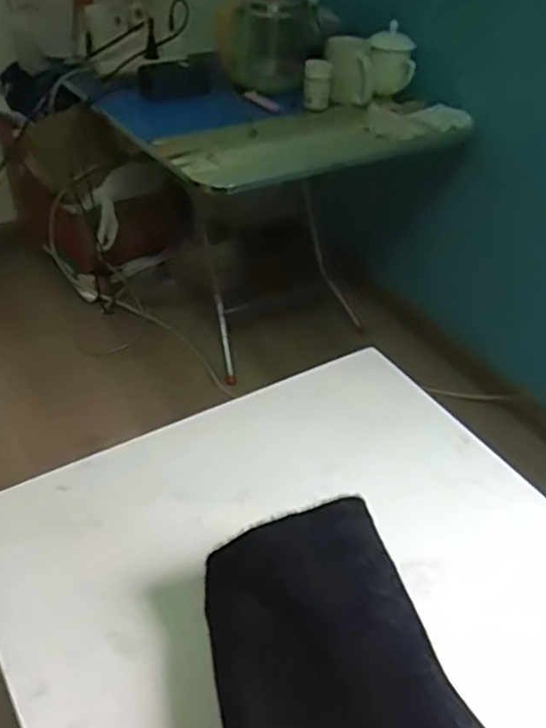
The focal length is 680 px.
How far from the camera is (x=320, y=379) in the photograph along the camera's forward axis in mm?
752

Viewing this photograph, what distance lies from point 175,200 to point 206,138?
390mm

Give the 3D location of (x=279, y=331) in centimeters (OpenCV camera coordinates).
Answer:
(1.4, -7.3, 154.0)

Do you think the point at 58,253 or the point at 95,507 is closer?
the point at 95,507

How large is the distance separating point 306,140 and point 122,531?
77.4 cm

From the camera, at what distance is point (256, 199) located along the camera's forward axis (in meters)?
1.501

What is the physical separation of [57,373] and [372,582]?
109.8cm

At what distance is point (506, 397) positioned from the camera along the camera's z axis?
1492 mm

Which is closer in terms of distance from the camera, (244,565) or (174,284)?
(244,565)

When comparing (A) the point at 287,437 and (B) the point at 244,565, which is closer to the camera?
(B) the point at 244,565

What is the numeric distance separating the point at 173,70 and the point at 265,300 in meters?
0.496

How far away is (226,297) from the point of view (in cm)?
150.5

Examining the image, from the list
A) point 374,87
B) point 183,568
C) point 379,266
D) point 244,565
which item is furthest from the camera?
point 379,266

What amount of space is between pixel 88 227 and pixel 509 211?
2.986ft

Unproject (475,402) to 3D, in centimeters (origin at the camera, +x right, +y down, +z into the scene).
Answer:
(45.9, 8.7, 152.0)

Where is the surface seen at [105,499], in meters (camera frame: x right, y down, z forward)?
(-0.153, 0.124, 0.616)

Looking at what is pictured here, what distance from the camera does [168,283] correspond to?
1554 mm

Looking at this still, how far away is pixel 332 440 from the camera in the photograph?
26.70 inches

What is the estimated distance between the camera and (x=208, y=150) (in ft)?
3.509

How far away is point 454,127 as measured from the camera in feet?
3.855

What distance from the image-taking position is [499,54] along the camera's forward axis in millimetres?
1301

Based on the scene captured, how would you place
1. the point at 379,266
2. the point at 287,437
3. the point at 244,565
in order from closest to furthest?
the point at 244,565 < the point at 287,437 < the point at 379,266

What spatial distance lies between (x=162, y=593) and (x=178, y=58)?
105.2 centimetres
